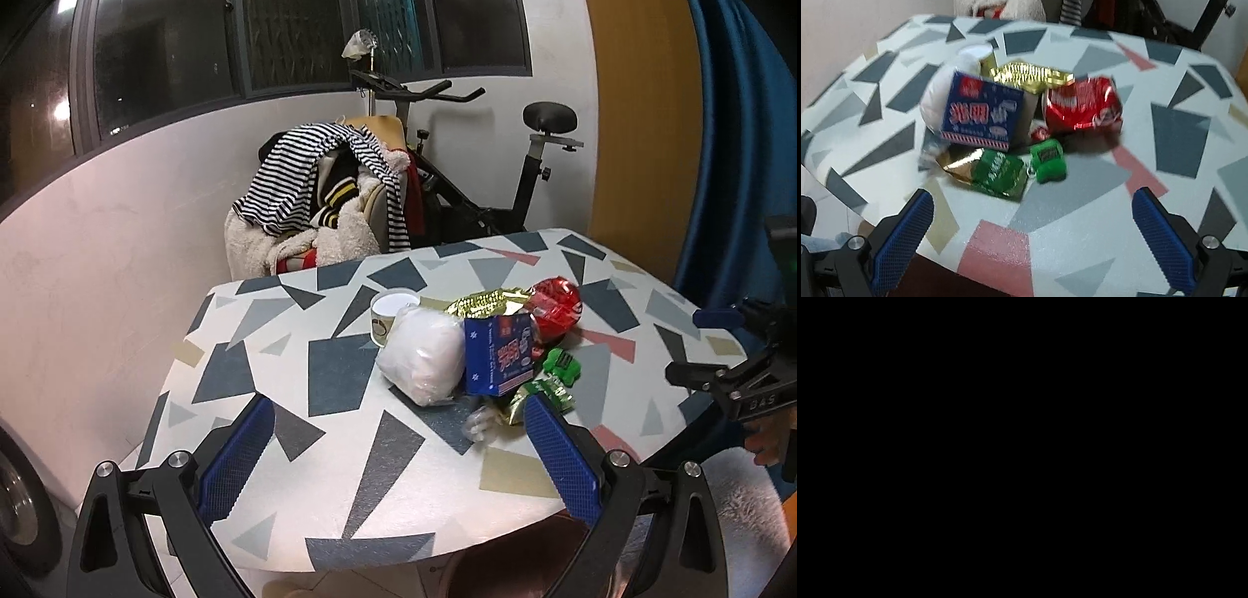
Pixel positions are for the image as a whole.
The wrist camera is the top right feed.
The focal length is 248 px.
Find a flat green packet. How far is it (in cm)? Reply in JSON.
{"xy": [999, 173], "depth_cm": 27.6}
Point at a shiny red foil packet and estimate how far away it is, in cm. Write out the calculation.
Position in the image: (1084, 105)
Endpoints: (1041, 107), (1121, 102)
Size in pixels = √((1121 − 1041)² + (107 − 102)²) = 80 px
Physical size ≈ 9.9 cm
Distance from the camera = focal length × physical size ÷ size in pixels = 248 × 9.9 ÷ 80 = 30.7 cm
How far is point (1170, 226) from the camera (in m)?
0.08
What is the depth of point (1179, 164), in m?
0.29
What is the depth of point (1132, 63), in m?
0.47
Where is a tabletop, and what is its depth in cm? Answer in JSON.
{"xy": [1074, 227], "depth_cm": 24.4}
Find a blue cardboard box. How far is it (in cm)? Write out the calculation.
Position in the image: (983, 117)
Endpoints: (945, 104), (1024, 123)
Size in pixels = √((1024 − 945)² + (123 − 104)²) = 81 px
Physical size ≈ 9.8 cm
Distance from the camera = focal length × physical size ÷ size in pixels = 248 × 9.8 ÷ 81 = 30.0 cm
